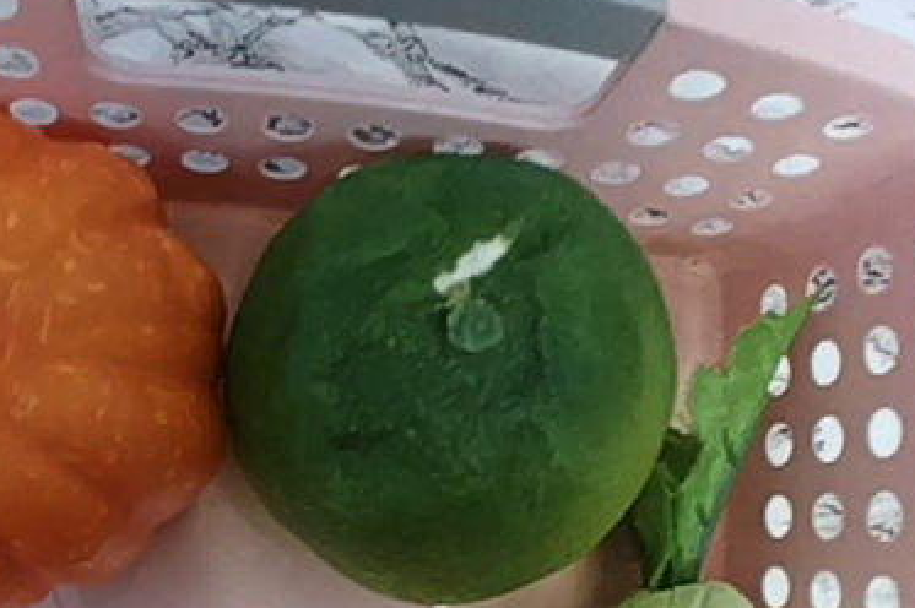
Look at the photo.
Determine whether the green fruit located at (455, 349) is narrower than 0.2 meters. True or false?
true
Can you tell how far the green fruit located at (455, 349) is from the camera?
11.5 centimeters
